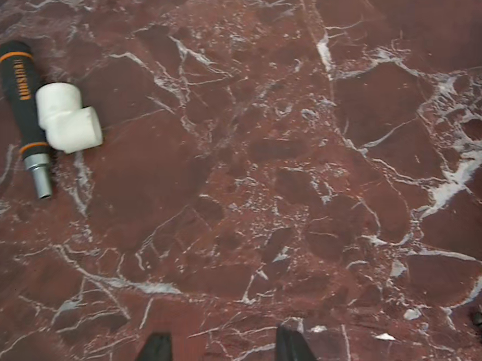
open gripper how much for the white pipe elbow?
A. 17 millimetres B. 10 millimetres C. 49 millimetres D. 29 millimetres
C. 49 millimetres
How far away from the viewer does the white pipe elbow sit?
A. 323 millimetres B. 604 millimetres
A. 323 millimetres
